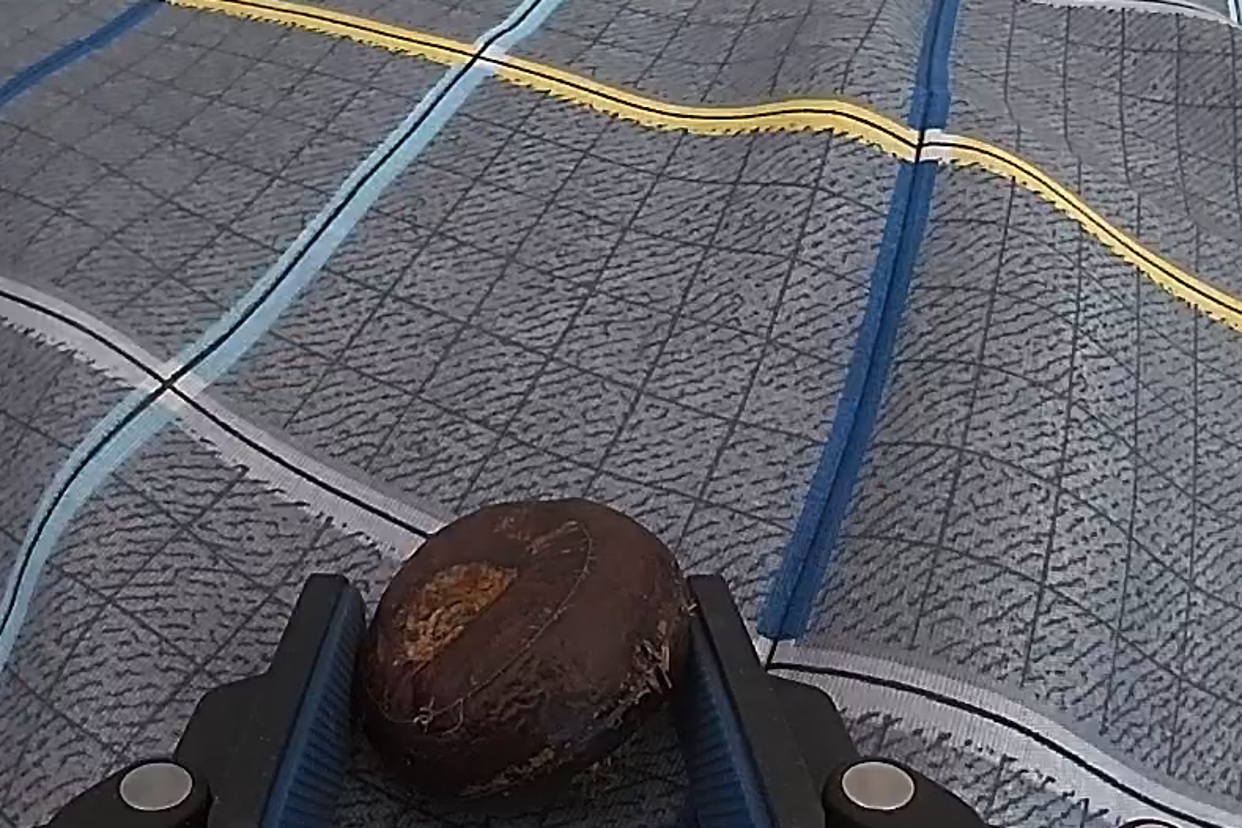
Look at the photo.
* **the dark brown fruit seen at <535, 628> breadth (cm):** 4.0
